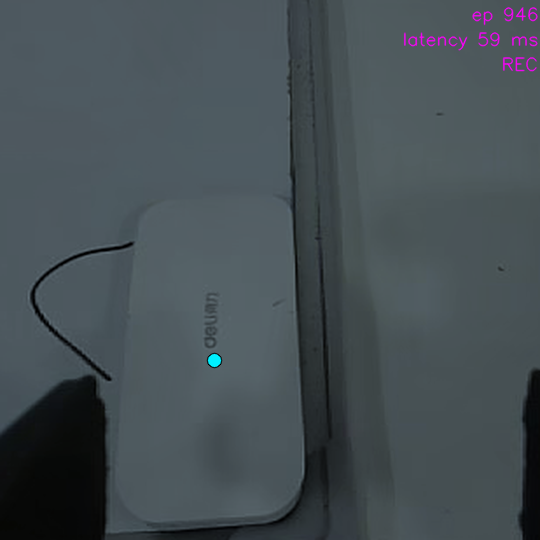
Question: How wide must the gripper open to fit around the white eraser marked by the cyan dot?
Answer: roughly 6.2 centimetres

